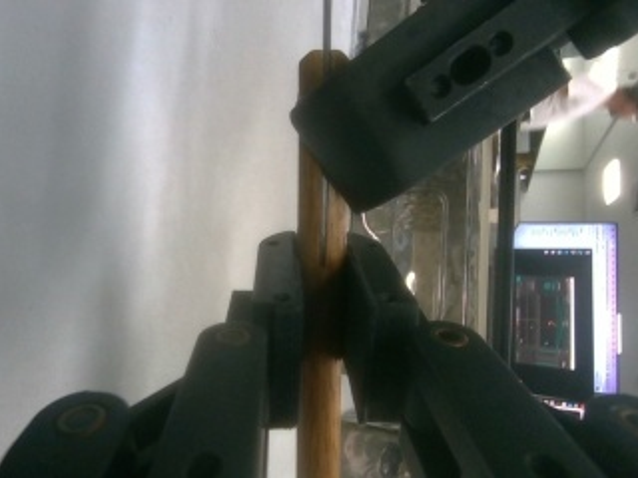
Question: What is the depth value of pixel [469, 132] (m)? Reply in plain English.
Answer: Pixel [469, 132] lies at roughly 0.061 m from the camera.

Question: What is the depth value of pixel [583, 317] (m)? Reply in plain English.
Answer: Pixel [583, 317] lies at roughly 1.514 m from the camera.

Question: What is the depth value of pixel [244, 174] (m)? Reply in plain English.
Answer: Pixel [244, 174] lies at roughly 0.168 m from the camera.

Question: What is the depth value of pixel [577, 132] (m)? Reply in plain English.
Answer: Pixel [577, 132] lies at roughly 3.517 m from the camera.

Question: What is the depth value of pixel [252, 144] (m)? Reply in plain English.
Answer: Pixel [252, 144] lies at roughly 0.173 m from the camera.

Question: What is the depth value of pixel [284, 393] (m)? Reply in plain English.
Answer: Pixel [284, 393] lies at roughly 0.076 m from the camera.

